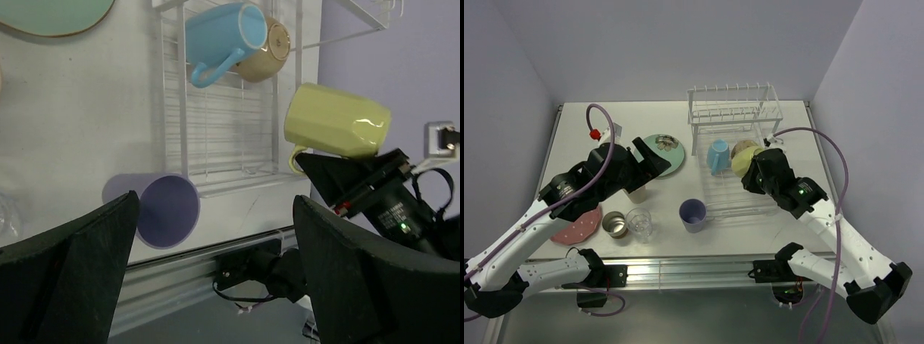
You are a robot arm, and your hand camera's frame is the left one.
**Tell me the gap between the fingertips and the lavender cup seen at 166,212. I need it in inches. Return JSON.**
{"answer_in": 10.1}

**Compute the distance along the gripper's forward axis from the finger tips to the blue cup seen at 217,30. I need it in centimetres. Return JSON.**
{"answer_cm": 28.8}

